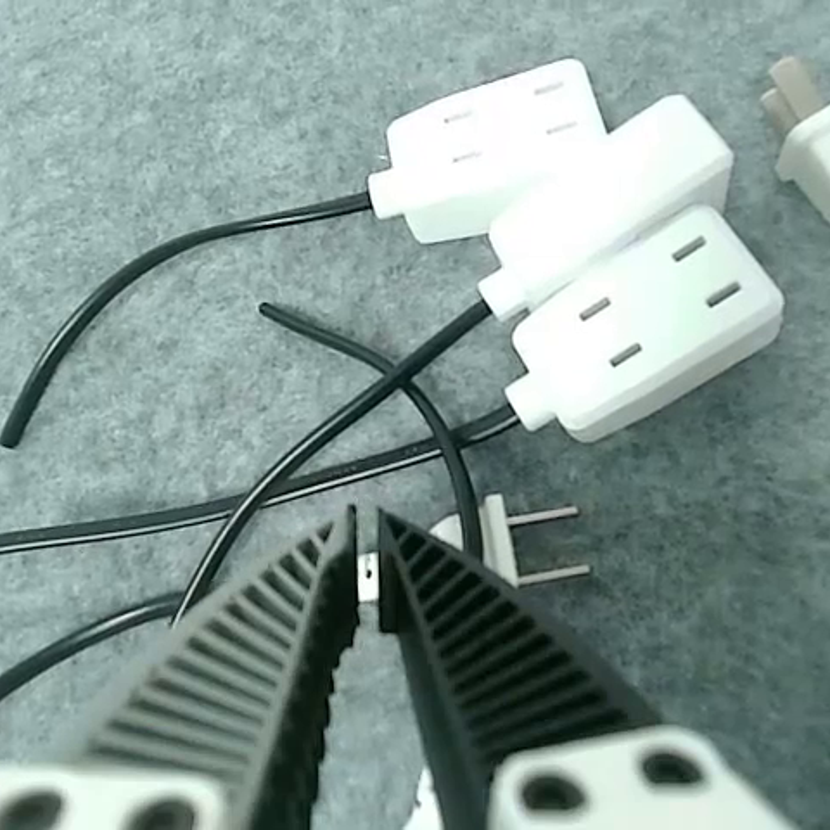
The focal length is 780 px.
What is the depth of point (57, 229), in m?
0.191
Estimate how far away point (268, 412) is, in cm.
16.6
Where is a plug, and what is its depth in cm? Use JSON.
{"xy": [683, 303], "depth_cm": 13.7}
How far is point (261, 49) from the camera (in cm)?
19.2
